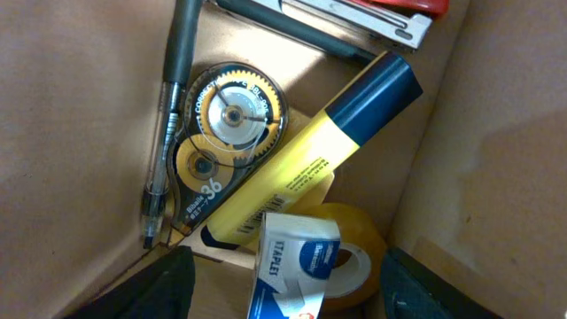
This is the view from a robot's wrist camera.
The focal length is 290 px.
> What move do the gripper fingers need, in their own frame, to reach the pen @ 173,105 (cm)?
left by 5.7, up by 3.3, forward by 7.2
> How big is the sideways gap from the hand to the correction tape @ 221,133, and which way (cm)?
left by 2.9
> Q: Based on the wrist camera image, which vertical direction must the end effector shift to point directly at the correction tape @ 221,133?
up
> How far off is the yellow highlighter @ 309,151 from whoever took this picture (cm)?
11.9
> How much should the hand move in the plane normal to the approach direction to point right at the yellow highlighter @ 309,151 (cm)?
right by 1.1, up by 2.3
